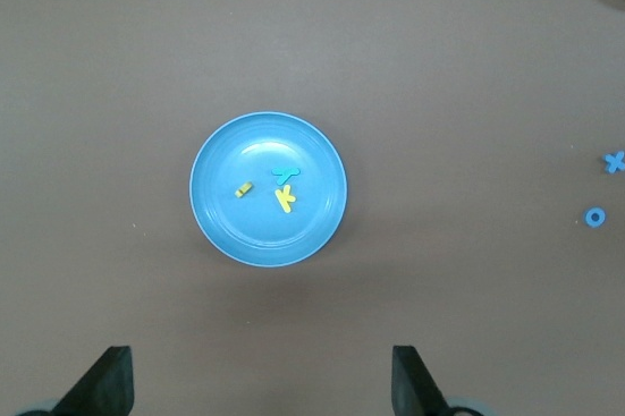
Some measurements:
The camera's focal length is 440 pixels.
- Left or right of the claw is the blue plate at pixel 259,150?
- Left.
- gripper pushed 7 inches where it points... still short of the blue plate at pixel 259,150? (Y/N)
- Y.
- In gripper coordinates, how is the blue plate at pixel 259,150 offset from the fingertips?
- 1.3 inches to the left, 3.0 inches up, 16.0 inches forward.
